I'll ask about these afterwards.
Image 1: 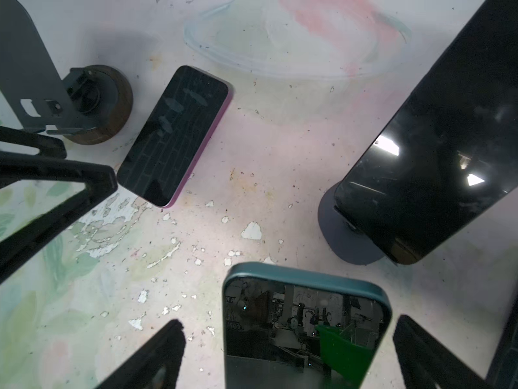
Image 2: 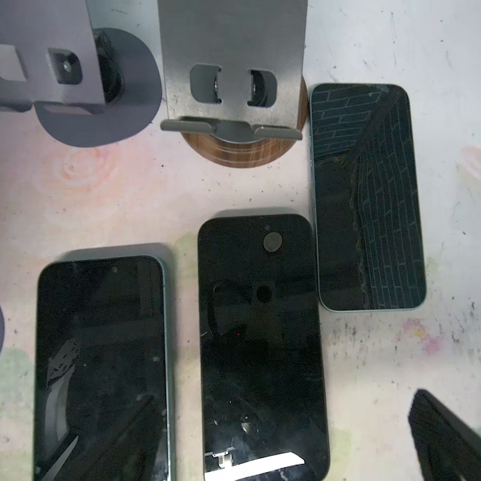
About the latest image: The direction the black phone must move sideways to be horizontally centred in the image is left.
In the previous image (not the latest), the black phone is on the left.
